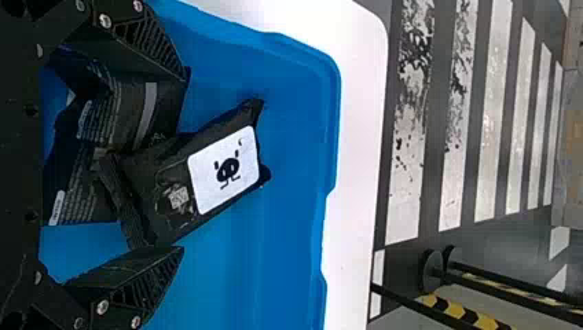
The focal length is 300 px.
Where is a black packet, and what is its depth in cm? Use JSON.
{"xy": [172, 183], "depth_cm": 20.4}
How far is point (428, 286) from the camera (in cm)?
218.2
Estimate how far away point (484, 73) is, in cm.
269.3
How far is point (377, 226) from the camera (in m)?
1.768
